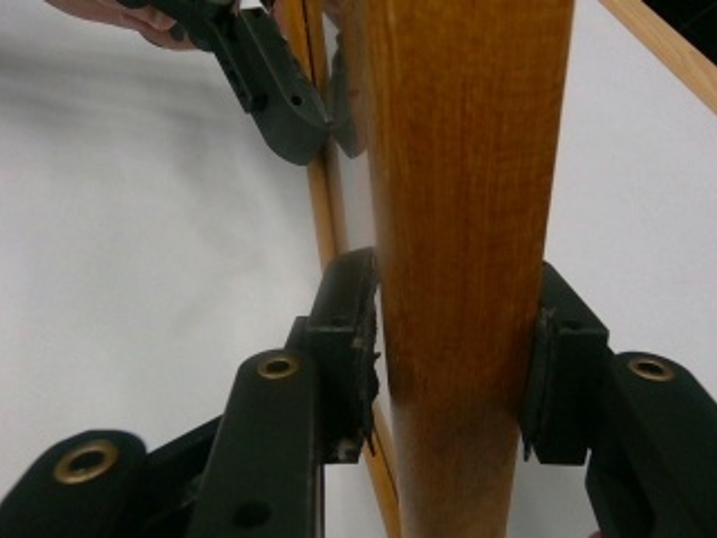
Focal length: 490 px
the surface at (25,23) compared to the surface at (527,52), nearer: the surface at (527,52)
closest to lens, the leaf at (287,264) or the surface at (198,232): no leaf in this image
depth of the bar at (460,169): 6.1 centimetres
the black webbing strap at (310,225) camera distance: not visible
